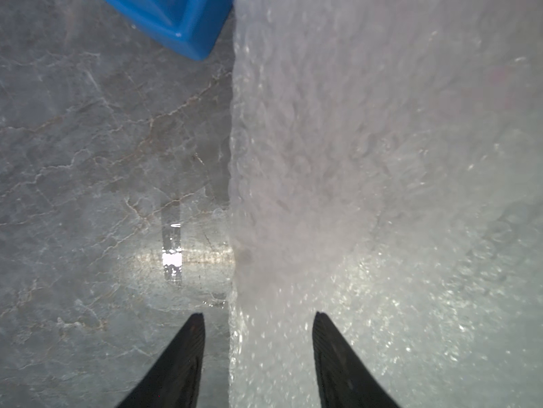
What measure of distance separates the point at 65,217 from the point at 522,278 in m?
0.273

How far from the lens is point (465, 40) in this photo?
0.353 feet

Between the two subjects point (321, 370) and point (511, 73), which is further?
point (511, 73)

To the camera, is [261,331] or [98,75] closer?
[98,75]

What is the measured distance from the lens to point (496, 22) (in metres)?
0.106

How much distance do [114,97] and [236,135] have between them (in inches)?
2.71

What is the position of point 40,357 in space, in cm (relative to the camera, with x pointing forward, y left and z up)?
(17.3, 18.6, -11.5)

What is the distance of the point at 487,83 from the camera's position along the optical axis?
0.113 meters

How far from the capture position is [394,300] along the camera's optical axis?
0.143m

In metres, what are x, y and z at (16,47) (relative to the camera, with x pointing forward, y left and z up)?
(0.109, 0.134, 0.077)

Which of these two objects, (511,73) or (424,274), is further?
(424,274)

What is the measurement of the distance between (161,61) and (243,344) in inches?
6.82

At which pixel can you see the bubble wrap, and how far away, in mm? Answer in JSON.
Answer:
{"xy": [388, 176], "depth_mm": 124}

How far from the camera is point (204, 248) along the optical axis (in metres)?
0.144

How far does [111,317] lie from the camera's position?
16.1cm

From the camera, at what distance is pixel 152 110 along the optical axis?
0.119 meters

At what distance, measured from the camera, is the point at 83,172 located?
0.129 m

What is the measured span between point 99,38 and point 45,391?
0.853 feet
